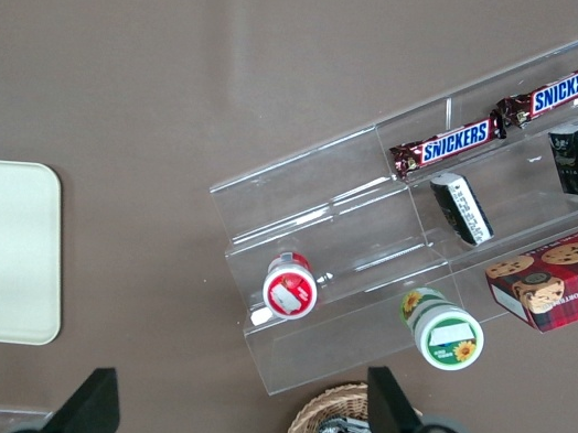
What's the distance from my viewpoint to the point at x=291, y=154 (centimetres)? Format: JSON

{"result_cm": 55.5}

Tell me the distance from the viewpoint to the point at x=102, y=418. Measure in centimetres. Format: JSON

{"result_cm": 12.8}

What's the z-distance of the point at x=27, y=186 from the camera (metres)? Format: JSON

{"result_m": 0.571}

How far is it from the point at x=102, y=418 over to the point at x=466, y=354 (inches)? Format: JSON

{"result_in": 11.6}

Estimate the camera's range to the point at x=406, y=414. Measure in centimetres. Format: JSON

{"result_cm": 11.1}

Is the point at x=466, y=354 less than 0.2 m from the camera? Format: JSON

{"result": false}

